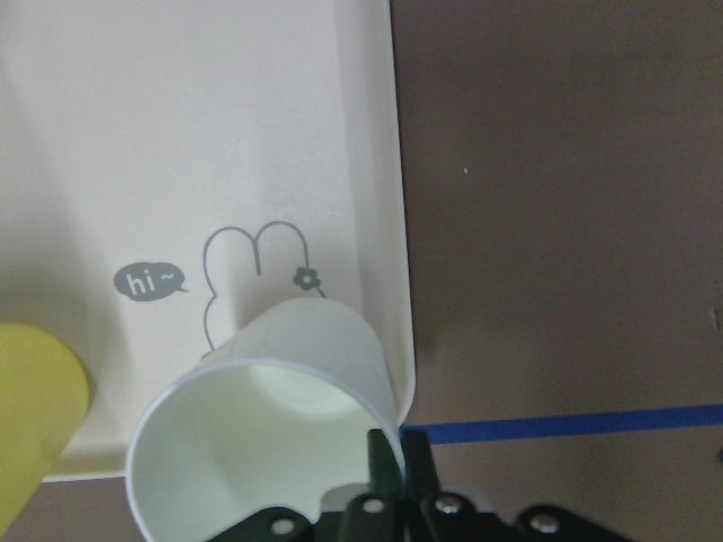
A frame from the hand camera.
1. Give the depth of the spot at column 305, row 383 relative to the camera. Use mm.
215 millimetres
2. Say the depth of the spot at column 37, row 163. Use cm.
19.8 centimetres
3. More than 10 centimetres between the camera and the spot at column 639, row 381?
yes
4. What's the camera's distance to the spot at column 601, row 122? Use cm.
19.8 centimetres
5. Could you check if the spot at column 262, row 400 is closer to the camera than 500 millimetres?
yes
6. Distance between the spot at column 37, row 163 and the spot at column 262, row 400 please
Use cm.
12.5 centimetres
